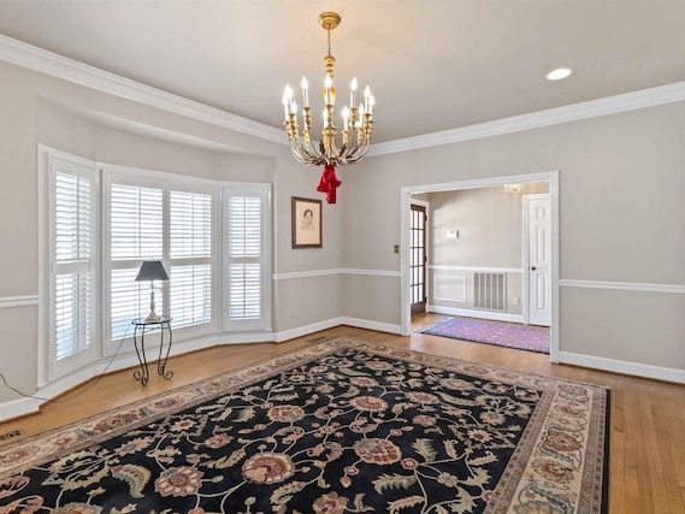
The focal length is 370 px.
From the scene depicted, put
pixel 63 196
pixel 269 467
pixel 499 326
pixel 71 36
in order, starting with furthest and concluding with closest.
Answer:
pixel 499 326 > pixel 63 196 > pixel 71 36 > pixel 269 467

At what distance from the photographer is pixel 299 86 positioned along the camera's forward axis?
363cm

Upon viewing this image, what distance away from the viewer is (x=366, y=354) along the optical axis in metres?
4.63

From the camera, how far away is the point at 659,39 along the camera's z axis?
285 cm

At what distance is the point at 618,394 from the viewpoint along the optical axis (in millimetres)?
3479

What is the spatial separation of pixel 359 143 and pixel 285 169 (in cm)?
278

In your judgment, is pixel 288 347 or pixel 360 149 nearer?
pixel 360 149

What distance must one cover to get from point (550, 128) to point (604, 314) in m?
2.19

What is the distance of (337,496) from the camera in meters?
2.02

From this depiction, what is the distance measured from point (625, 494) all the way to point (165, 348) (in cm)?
442

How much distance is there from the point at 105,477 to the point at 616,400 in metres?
4.01

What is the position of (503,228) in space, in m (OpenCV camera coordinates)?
(2.91, -0.52, 6.78)

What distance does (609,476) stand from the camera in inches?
88.7

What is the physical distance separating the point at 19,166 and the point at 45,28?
3.51ft

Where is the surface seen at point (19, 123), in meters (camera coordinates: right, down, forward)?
(-2.58, -1.07, 2.95)

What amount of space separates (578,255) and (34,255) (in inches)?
211

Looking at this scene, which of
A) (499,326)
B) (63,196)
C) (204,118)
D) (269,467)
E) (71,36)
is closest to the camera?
(269,467)

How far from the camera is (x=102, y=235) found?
153 inches

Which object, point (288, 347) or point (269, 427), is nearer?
point (269, 427)

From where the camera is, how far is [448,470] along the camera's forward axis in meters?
2.27

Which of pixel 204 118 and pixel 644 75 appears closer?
pixel 644 75

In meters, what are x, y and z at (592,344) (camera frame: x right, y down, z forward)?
(2.78, 0.98, 4.19)

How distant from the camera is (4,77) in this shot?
2.86 meters
